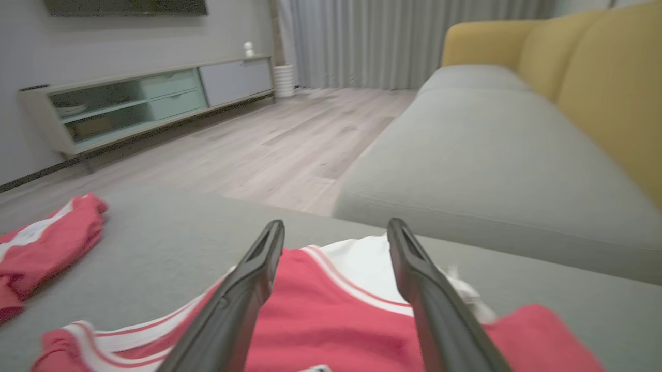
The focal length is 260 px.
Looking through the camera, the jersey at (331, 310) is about 21 centimetres away.
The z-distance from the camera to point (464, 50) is 209 centimetres.
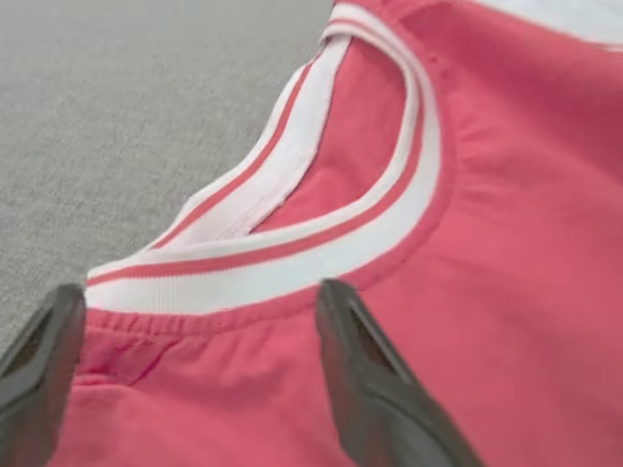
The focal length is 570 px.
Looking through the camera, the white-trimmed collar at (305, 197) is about 18 centimetres away.
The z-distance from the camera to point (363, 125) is 20 centimetres.
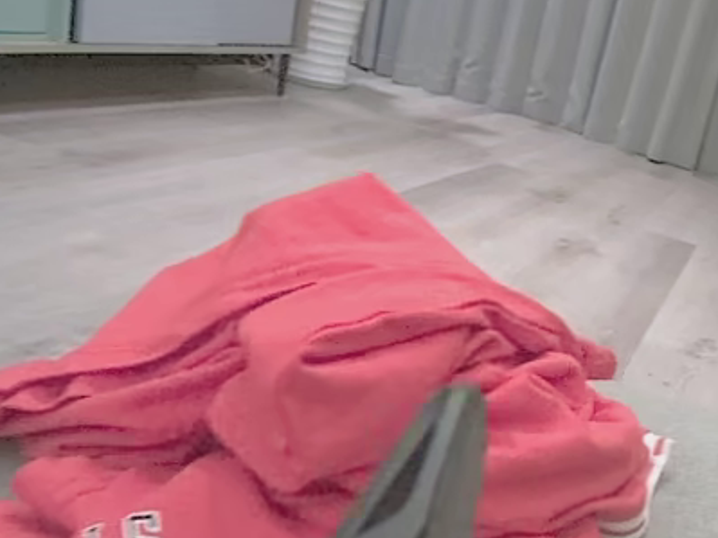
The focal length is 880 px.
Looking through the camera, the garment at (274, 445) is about 25 centimetres away.
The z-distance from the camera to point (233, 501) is 27 centimetres.
